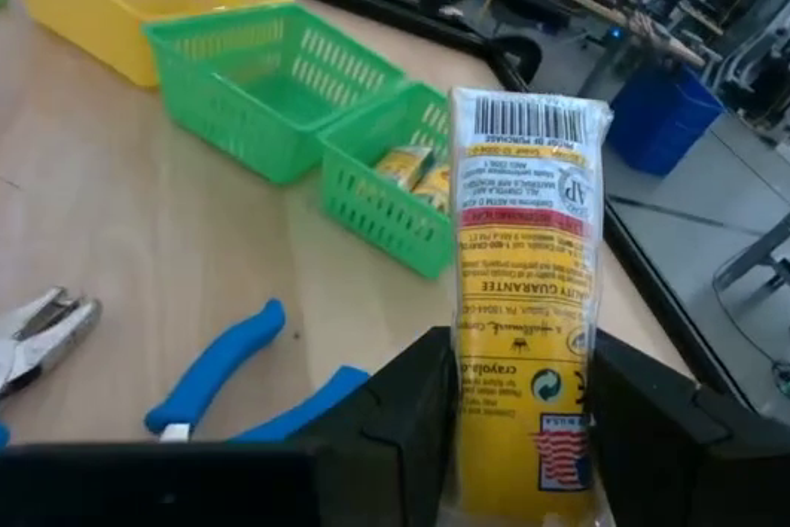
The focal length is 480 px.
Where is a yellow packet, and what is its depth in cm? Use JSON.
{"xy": [519, 274], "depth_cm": 9.1}
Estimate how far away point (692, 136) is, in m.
3.168
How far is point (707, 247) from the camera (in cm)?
285.9
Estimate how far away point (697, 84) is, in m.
3.033
